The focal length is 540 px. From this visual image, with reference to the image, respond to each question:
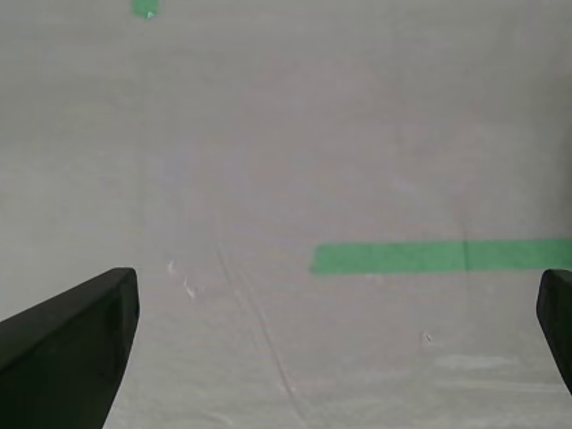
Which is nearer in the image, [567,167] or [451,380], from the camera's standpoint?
[451,380]

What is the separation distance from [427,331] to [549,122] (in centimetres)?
15.8

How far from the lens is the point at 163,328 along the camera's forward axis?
12.98 inches

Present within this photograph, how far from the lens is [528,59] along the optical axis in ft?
1.165

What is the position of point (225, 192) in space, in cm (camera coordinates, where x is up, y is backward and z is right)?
(1.4, -34.4, -3.8)

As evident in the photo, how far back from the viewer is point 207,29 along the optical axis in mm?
366

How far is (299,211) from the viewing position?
1.118 feet

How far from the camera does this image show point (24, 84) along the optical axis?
0.363 meters

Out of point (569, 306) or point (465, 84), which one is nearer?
point (569, 306)

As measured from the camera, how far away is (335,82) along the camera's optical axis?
14.00 inches

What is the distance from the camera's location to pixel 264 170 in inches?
13.63

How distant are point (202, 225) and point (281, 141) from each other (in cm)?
7.4

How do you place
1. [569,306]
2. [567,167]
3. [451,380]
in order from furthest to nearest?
[567,167]
[451,380]
[569,306]

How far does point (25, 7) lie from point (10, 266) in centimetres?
18.3

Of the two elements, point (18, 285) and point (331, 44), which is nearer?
point (18, 285)

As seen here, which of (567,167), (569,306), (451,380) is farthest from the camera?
(567,167)

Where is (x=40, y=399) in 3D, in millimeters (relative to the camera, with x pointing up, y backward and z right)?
(-25, -73, -33)

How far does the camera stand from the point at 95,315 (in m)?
0.088

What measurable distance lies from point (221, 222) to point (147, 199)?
0.050 metres

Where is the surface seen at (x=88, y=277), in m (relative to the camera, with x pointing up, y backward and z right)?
(-0.039, -0.336, -0.123)

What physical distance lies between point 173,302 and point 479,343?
187 millimetres

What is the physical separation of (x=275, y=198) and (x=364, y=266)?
0.231 ft

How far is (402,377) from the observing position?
0.321 meters
